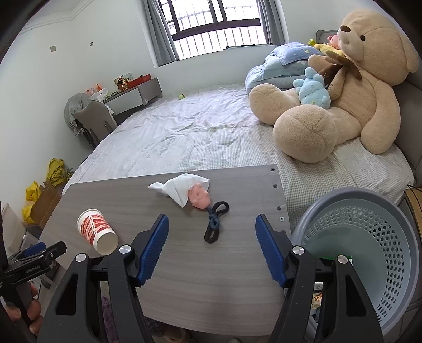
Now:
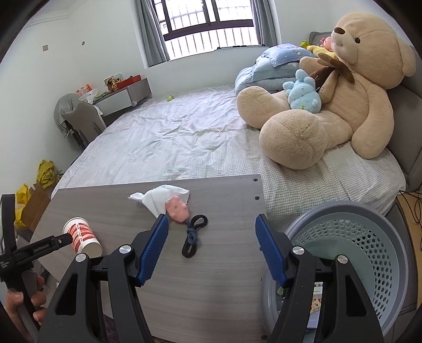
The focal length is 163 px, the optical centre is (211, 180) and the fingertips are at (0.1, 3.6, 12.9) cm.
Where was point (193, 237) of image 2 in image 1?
[216, 222]
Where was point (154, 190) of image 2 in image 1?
[176, 179]
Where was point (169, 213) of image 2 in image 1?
[191, 200]
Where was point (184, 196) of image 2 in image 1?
[205, 185]
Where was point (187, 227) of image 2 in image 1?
[209, 213]
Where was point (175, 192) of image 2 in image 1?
[197, 180]
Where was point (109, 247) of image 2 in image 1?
[125, 236]
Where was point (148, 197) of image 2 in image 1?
[170, 185]
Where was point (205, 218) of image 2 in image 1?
[226, 205]
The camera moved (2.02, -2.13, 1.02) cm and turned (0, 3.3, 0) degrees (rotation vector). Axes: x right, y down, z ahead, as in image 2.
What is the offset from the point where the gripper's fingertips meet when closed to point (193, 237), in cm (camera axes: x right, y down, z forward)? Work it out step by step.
In image 1: (216, 222)
Lens distortion: too large to triangulate
Depth by eye: about 23.2 cm
Right of the camera: about -2.7 cm
Down from the camera: about 8.6 cm
Offset = (right, down, depth) - fingertips = (-2.7, 8.6, 23.2) - (0.1, 3.6, 12.9) = (-2.8, 5.0, 10.3) cm
Between the fingers? no
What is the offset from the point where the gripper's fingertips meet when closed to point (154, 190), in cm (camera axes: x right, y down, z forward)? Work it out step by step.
In image 1: (176, 179)
Lens distortion: too large to triangulate
Depth by eye: about 26.9 cm
Right of the camera: about -9.9 cm
Down from the camera: about 1.8 cm
Offset = (right, down, depth) - fingertips = (-9.9, 1.8, 26.9) - (0.1, 3.6, 12.9) = (-10.0, -1.8, 14.0) cm
Between the fingers? no
